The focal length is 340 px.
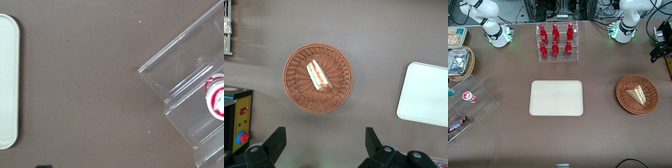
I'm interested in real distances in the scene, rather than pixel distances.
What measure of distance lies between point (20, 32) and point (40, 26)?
0.120 feet

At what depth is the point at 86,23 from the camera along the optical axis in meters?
0.611

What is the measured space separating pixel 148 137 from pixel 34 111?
0.707ft

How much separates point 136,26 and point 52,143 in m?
0.271

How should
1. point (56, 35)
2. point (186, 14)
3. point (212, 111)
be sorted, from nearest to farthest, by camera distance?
point (212, 111)
point (186, 14)
point (56, 35)

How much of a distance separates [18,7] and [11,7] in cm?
1.4

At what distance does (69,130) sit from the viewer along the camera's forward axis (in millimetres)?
660

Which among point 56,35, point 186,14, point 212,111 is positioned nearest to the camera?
point 212,111

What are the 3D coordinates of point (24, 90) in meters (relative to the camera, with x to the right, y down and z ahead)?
(-0.157, 0.010, 0.663)

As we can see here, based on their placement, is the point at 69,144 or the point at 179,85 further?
the point at 69,144

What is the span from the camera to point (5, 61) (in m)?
0.656

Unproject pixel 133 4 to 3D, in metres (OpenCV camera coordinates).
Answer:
(0.037, -0.139, 0.585)

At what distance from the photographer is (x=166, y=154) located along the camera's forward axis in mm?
629

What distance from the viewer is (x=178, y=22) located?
576 millimetres

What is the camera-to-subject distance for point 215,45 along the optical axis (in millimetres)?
569

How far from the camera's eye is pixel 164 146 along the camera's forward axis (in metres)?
0.626

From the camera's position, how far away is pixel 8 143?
690mm

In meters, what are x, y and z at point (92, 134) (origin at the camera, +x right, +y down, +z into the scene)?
(-0.035, 0.093, 0.652)

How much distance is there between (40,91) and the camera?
0.656 metres

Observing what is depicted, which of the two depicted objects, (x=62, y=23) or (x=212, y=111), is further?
(x=62, y=23)

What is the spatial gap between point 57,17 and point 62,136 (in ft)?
0.722

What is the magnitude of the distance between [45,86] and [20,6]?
0.150m

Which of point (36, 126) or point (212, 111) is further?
point (36, 126)
